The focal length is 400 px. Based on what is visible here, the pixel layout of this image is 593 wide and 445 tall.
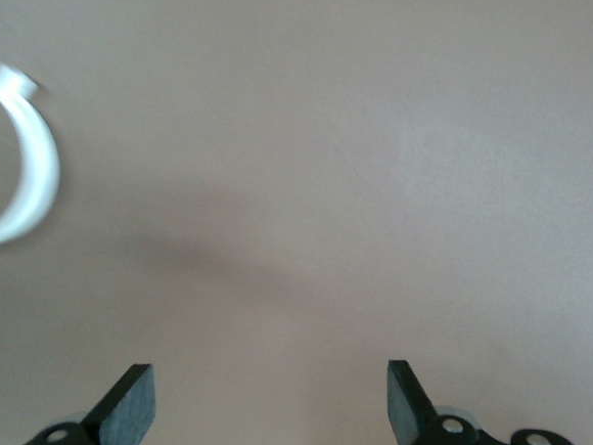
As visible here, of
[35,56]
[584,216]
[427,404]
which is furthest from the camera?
[584,216]

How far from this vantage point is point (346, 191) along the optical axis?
1.248 feet

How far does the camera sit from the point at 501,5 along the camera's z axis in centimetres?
35.5

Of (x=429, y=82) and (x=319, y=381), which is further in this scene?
(x=319, y=381)

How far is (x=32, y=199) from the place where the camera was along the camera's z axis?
0.360 metres

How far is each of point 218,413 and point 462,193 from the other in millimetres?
335

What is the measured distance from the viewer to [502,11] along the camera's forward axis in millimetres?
356

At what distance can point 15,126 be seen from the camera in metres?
0.365

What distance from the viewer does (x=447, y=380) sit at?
1.354 ft

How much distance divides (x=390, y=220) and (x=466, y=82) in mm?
146

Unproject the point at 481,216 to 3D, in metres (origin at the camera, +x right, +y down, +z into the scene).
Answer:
(0.181, -0.006, 0.386)

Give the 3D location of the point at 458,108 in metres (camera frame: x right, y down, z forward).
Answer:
(0.152, -0.107, 0.370)

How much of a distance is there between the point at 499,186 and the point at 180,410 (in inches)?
15.55

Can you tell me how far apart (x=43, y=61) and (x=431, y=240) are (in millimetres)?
399

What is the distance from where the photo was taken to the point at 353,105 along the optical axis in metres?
0.368

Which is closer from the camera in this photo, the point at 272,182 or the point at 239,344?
the point at 272,182

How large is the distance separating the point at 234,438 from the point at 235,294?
0.160m

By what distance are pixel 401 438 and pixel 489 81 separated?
1.126 feet

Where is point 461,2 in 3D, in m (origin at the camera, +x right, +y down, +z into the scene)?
(0.149, -0.199, 0.355)

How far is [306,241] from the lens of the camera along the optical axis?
1.271ft

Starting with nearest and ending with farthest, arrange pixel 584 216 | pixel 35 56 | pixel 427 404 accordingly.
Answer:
1. pixel 427 404
2. pixel 35 56
3. pixel 584 216

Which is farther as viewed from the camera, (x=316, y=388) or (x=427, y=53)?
(x=316, y=388)

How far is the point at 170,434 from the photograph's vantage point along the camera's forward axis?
0.417 m
